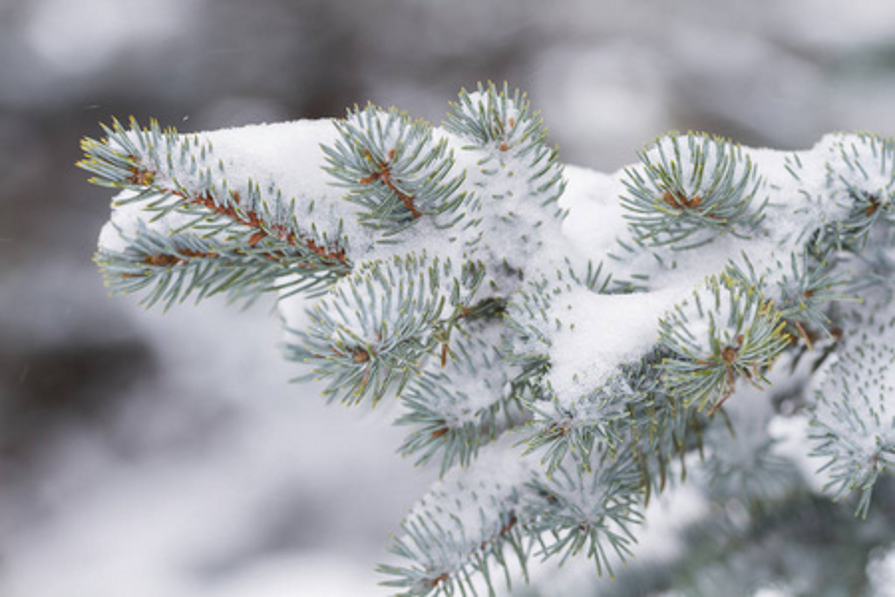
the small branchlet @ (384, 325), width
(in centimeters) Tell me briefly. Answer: In reality, the small branchlet @ (384, 325) is 4.1 centimeters wide.
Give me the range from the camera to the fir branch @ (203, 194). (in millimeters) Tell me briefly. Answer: Looking through the camera, the fir branch @ (203, 194) is about 424 millimeters away.
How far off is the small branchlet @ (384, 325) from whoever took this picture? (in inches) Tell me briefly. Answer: Looking through the camera, the small branchlet @ (384, 325) is about 15.2 inches away.
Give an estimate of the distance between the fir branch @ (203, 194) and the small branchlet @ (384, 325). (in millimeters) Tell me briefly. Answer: The 3D distance between the fir branch @ (203, 194) and the small branchlet @ (384, 325) comes to 90 millimeters.
